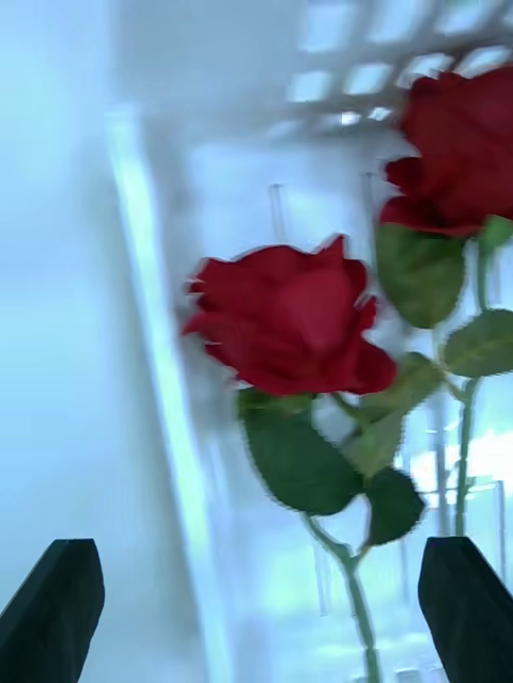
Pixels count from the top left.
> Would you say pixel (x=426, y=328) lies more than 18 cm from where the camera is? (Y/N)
Y.
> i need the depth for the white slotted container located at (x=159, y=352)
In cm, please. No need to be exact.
The depth is 19 cm.
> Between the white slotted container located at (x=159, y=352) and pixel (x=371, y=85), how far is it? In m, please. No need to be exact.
Roughly 0.15 m.
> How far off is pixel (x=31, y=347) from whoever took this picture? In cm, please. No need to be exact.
It's 23 cm away.
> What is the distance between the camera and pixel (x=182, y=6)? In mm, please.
Estimated at 206 mm.
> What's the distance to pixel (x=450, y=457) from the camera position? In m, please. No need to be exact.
Pixel (x=450, y=457) sits about 0.24 m away.
